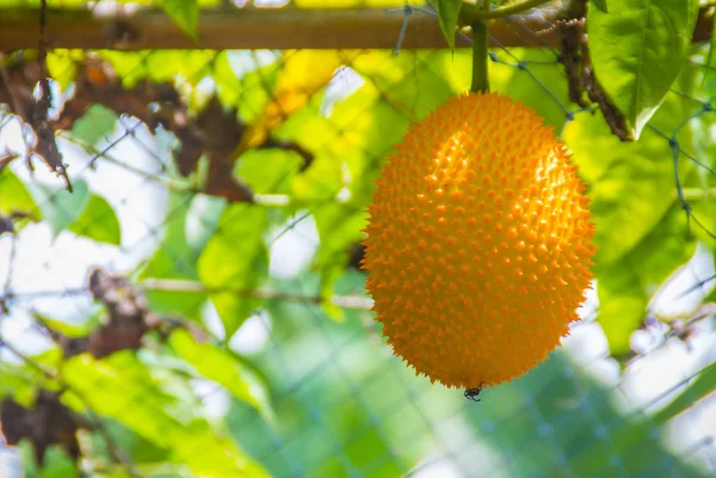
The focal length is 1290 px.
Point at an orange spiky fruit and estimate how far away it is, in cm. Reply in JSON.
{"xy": [477, 241], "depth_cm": 55.3}
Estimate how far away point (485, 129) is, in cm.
57.7
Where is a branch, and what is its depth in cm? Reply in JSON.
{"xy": [254, 293], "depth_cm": 77.0}
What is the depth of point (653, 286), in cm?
72.6
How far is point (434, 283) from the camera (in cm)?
55.5
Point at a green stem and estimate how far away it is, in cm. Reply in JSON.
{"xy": [480, 59], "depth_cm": 60.8}
